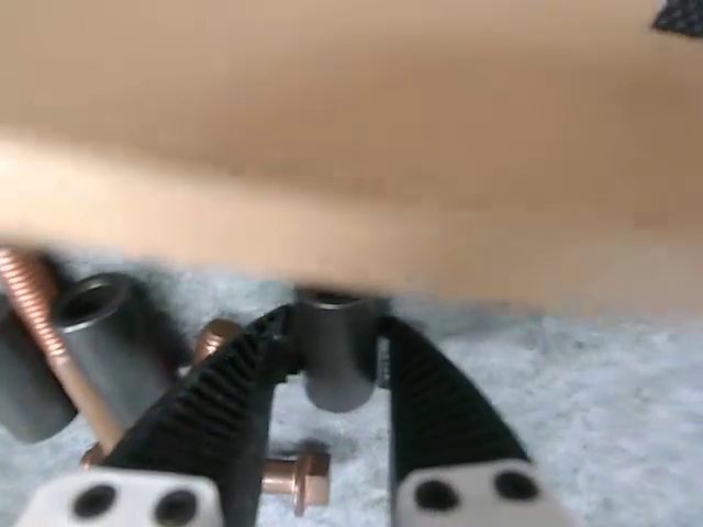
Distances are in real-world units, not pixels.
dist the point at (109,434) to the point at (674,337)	14 cm
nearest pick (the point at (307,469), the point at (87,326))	The point at (87,326)
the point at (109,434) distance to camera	14 cm
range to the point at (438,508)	8 cm
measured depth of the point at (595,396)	12 cm
